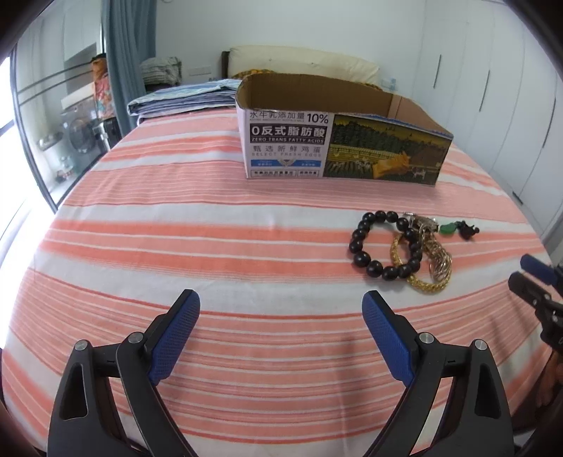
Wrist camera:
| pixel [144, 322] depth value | 118 millimeters |
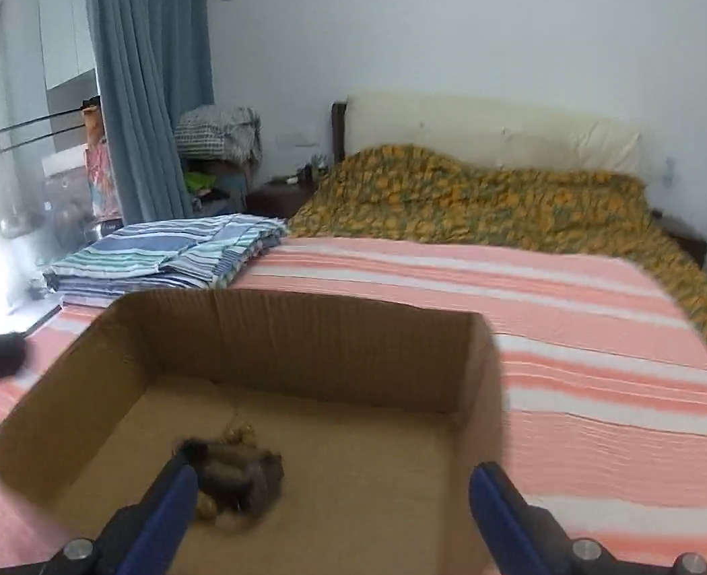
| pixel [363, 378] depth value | 300 millimeters |
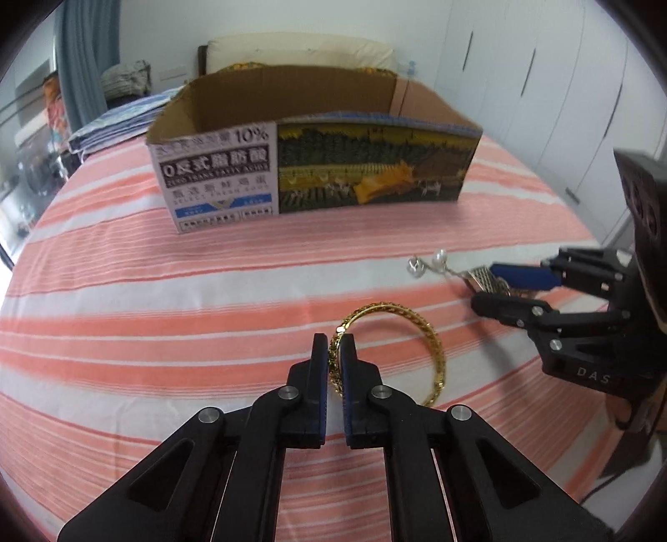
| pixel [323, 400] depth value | 79 millimeters |
